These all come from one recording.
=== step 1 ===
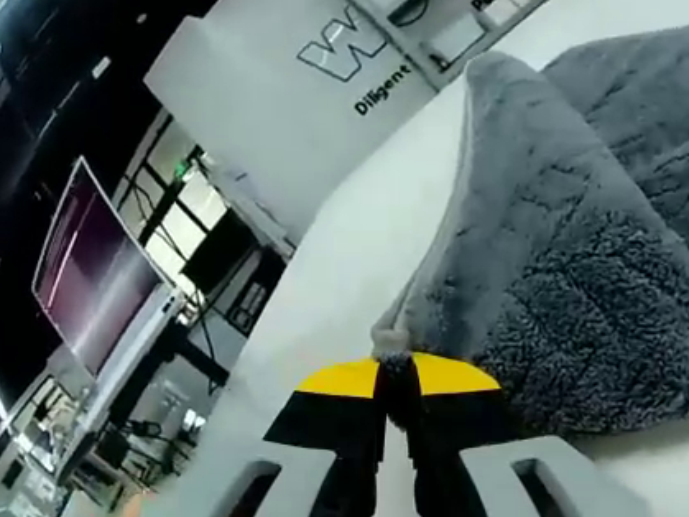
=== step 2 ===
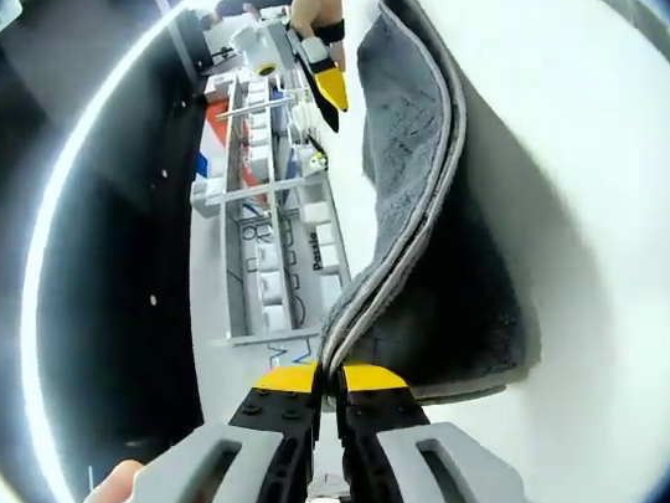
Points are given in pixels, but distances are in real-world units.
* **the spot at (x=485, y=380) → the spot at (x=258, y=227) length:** 327.9 cm
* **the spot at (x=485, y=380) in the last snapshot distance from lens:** 14.8 cm
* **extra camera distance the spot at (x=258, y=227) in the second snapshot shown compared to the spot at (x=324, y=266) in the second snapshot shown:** 59.9 cm
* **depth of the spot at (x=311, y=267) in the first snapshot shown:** 57.7 cm
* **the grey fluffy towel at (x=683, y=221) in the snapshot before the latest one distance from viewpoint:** 8.5 cm
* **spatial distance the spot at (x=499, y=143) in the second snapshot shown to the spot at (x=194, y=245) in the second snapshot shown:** 362.1 cm
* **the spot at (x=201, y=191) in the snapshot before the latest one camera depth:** 354.3 cm
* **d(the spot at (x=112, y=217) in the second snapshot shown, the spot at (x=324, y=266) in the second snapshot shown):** 225.4 cm
